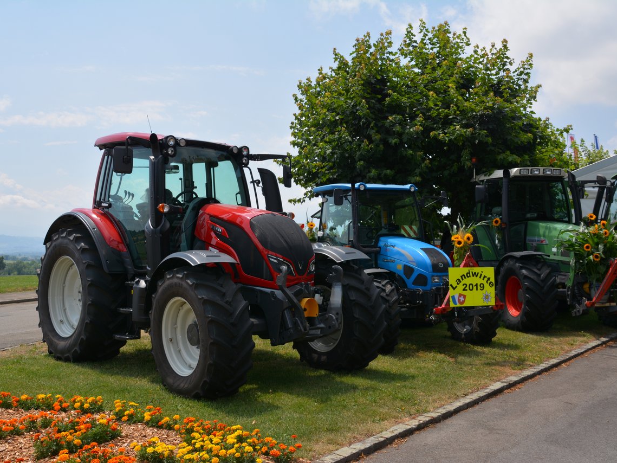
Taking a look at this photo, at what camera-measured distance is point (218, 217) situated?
7110 mm

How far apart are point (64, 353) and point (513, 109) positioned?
10709 millimetres

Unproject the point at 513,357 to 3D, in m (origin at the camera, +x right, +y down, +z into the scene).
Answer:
(2.95, 1.80, 9.03)

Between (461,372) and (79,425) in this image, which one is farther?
(461,372)

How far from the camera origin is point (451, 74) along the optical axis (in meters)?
15.4

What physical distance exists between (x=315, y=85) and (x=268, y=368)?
970 cm

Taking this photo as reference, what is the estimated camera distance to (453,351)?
30.9 feet

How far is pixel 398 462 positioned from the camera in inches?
195

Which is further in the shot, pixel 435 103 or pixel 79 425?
pixel 435 103

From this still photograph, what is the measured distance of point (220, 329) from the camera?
5993mm

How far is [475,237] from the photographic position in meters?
13.3

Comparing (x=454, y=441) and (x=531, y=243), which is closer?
(x=454, y=441)

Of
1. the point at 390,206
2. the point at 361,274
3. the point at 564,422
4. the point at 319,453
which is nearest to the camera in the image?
the point at 319,453

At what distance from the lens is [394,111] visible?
1443cm

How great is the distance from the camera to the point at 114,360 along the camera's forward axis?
320 inches

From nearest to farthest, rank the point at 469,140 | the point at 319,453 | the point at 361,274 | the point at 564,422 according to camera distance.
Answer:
1. the point at 319,453
2. the point at 564,422
3. the point at 361,274
4. the point at 469,140

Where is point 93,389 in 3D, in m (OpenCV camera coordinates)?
(-2.22, 1.63, 6.59)

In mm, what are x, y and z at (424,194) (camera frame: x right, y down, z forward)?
(2565, -805, 13877)

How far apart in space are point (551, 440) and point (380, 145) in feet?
29.8

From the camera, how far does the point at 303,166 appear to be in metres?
14.9

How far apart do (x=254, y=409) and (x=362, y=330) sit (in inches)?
73.8

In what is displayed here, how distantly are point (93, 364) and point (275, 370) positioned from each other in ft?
7.43

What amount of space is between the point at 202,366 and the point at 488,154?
9851 millimetres
